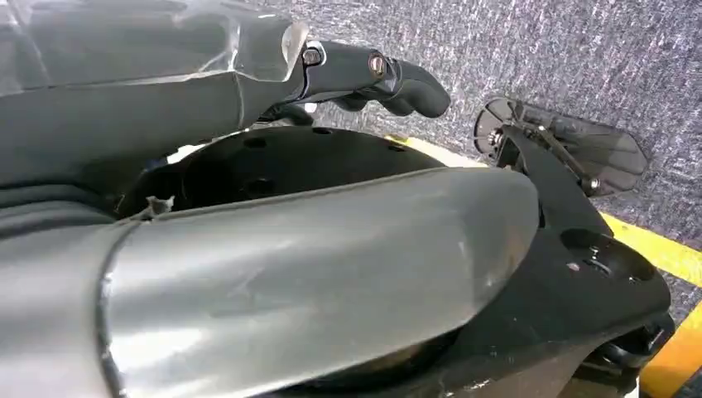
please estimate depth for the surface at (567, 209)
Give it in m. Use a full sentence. The estimated depth of the surface at (567, 209) from the camera is 0.260 m.
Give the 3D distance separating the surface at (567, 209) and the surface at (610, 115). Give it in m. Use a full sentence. The straight-line distance between the surface at (567, 209) and the surface at (610, 115) is 0.293 m.
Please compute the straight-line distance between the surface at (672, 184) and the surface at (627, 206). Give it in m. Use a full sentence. The 3D distance between the surface at (672, 184) and the surface at (627, 206) comes to 0.054 m.
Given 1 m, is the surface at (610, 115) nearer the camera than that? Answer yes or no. yes
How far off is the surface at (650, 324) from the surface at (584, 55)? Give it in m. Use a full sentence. A straight line from the surface at (584, 55) to the surface at (650, 324) would be 0.413 m long.
